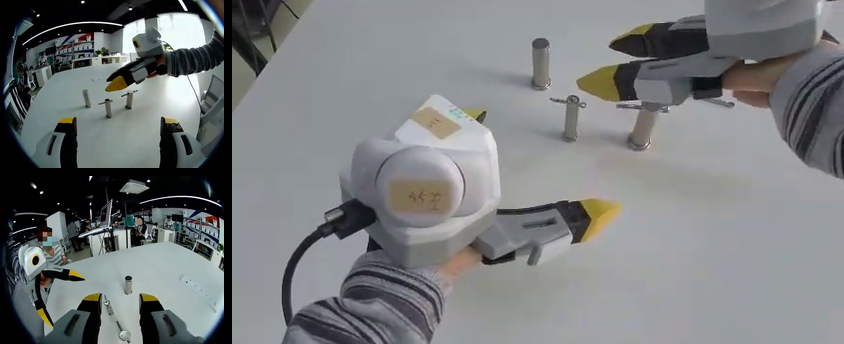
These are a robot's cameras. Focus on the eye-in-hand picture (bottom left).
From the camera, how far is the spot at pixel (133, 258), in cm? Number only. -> 43.9
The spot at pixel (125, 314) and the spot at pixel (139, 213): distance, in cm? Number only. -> 606.8
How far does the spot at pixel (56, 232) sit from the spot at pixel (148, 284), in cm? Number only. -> 417.2
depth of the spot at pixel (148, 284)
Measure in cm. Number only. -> 24.8
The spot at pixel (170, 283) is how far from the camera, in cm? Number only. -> 22.9
